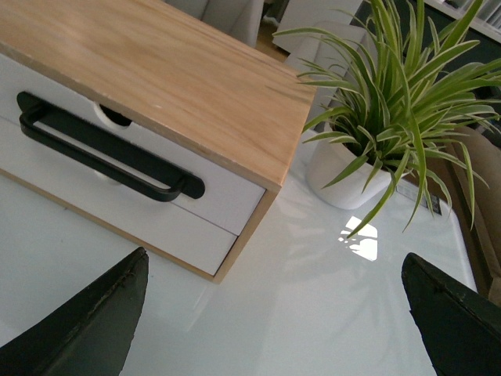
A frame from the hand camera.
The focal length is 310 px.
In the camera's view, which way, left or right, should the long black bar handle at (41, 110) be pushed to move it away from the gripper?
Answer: left
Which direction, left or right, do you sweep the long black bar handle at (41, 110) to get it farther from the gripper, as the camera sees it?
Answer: left
